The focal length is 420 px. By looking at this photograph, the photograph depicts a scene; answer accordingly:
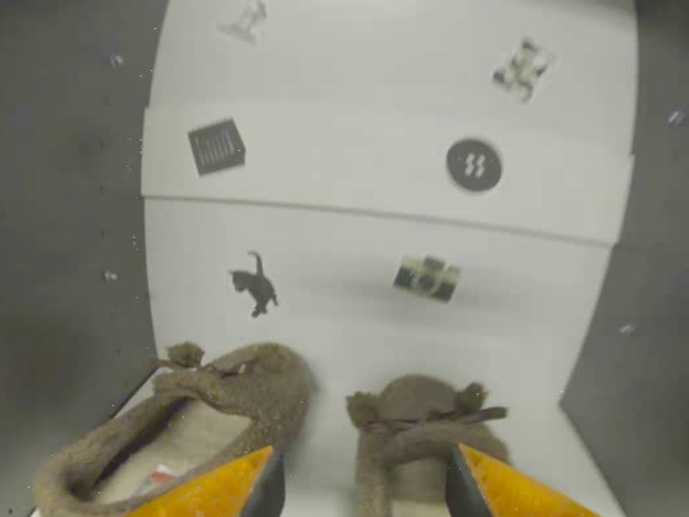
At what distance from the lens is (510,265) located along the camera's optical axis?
273 millimetres

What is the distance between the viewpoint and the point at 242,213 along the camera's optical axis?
0.28 m

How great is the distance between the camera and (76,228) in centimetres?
20.9

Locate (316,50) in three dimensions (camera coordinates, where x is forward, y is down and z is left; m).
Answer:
(0.245, -0.157, 0.020)

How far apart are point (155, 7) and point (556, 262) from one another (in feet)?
1.14

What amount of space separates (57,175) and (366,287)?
0.21 meters

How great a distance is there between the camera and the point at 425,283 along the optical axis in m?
0.28

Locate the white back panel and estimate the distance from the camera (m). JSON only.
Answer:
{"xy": [393, 126], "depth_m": 0.256}

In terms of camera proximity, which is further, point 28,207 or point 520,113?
point 520,113

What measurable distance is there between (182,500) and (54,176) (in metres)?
0.19

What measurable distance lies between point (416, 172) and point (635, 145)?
0.549 ft

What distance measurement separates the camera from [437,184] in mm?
263

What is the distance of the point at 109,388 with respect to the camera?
247 millimetres

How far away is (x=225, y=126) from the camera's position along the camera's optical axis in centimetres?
26.2

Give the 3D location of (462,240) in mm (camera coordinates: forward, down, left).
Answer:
(272, -15, -77)

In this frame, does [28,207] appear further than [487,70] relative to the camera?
No

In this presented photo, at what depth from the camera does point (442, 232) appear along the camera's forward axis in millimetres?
271
